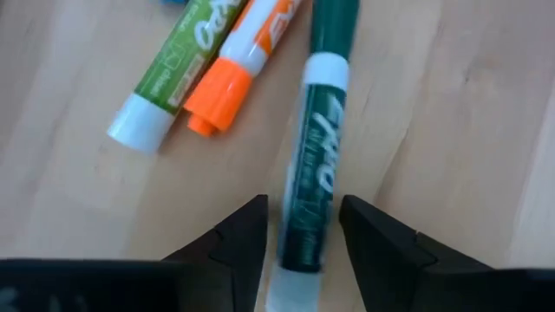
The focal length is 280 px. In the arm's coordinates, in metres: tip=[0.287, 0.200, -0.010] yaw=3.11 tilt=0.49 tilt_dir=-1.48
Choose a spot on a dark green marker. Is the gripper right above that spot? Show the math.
Dark green marker: at (316, 165)
Spot straight below the gripper: (306, 207)
Offset right in the image ≈ 0.004 m
Offset up in the image ≈ 0.014 m
Image right, in the arm's axes = (cos(yaw), sin(yaw)) = (cos(3.11), sin(3.11)) = (-1.000, 0.032)
Image up, in the arm's axes = (-sin(yaw), cos(yaw)) = (-0.032, -1.000)
Move = offset right × image right + offset up × image up = 0.004 × (-1.000, 0.032) + 0.014 × (-0.032, -1.000) = (-0.004, -0.014) m
New position = tip + move = (0.287, 0.200) + (-0.004, -0.014) = (0.283, 0.186) m
Distance to move = √((-0.004)² + (-0.014)²) = 0.015 m
Lined up (within 0.02 m)? 0.015 < 0.02, so yes
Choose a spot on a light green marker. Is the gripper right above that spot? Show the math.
Light green marker: at (173, 74)
Spot straight below the gripper: (306, 207)
Offset right in the image ≈ -0.048 m
Offset up in the image ≈ 0.049 m
Image right, in the arm's axes = (cos(yaw), sin(yaw)) = (cos(3.11), sin(3.11)) = (-1.000, 0.032)
Image up, in the arm's axes = (-sin(yaw), cos(yaw)) = (-0.032, -1.000)
Move = offset right × image right + offset up × image up = -0.048 × (-1.000, 0.032) + 0.049 × (-0.032, -1.000) = (0.046, -0.051) m
New position = tip + move = (0.287, 0.200) + (0.046, -0.051) = (0.333, 0.149) m
Distance to move = √(0.046² + (-0.051)²) = 0.069 m
Lined up (within 0.02 m)? 0.069 ≥ 0.02, so no
